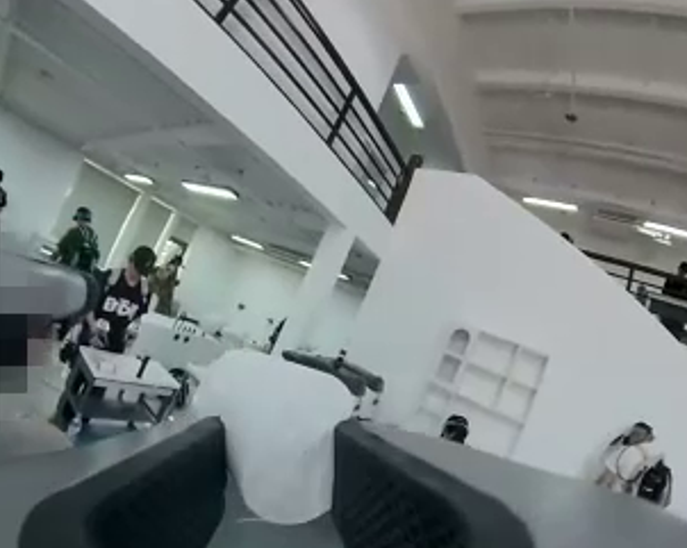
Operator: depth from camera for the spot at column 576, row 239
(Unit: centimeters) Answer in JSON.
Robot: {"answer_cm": 740.8}
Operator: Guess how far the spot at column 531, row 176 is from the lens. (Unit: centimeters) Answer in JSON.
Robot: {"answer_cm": 715.6}
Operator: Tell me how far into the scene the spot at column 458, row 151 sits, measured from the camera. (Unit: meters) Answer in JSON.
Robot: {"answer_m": 5.599}
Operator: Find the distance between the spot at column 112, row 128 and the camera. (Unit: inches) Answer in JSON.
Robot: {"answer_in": 141.3}
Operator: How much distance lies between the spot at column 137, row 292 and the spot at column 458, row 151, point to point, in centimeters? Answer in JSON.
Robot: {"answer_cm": 531.3}
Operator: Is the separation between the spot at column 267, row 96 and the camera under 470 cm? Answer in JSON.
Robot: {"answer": true}
